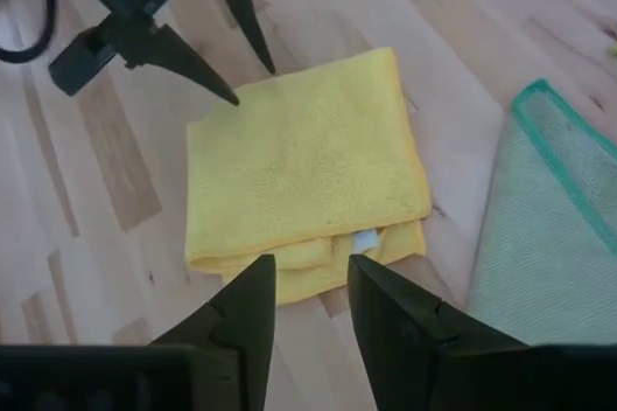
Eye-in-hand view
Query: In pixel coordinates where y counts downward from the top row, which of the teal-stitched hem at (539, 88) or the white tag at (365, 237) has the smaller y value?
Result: the teal-stitched hem
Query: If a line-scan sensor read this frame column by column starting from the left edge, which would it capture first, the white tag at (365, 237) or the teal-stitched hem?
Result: the white tag
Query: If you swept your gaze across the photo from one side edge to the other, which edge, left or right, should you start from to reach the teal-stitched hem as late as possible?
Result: left
